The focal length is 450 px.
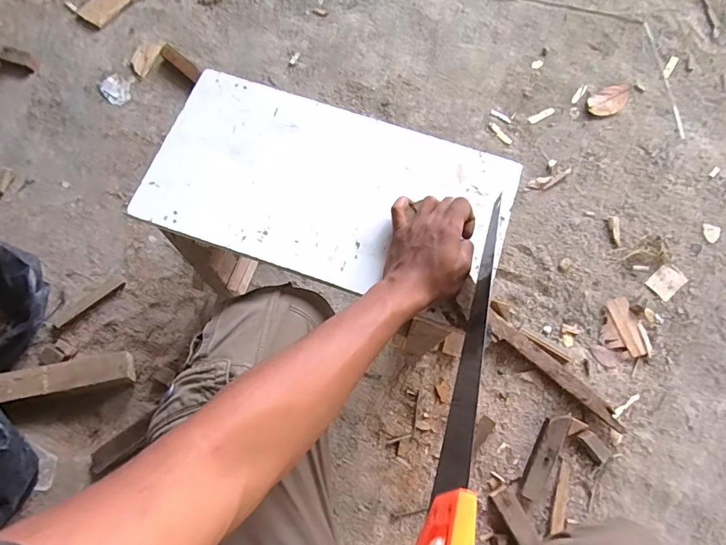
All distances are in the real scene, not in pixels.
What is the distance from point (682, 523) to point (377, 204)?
64.8 centimetres

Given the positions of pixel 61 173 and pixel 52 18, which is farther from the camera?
pixel 52 18

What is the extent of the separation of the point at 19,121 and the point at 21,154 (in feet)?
0.235

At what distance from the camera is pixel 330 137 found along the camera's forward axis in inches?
22.15

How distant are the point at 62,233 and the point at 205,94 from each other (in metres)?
0.398

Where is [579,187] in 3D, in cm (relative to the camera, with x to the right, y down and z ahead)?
(40.4, -15.8, 83.9)

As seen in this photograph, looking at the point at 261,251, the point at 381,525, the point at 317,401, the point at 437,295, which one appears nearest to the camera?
the point at 317,401

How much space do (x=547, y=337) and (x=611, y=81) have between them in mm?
574

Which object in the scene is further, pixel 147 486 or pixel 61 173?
pixel 61 173

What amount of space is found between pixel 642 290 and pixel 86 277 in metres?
0.937

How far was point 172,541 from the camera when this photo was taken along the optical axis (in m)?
0.216

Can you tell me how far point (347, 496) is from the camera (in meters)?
0.664

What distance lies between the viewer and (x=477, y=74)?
917 millimetres

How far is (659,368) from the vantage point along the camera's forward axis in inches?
29.31

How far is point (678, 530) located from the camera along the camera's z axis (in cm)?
65.8

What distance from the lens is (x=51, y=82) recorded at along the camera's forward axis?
859 mm

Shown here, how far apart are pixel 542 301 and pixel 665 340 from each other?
21.3 centimetres

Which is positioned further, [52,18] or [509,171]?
[52,18]

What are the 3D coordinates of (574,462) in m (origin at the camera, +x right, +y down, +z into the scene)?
(0.320, 0.287, 0.683)

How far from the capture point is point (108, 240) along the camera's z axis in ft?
2.493

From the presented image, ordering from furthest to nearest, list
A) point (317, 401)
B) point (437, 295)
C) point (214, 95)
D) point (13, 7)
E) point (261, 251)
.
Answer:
point (13, 7), point (214, 95), point (261, 251), point (437, 295), point (317, 401)

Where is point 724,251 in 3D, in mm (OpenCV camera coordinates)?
(646, -37, 807)

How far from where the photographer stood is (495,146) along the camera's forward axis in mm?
868
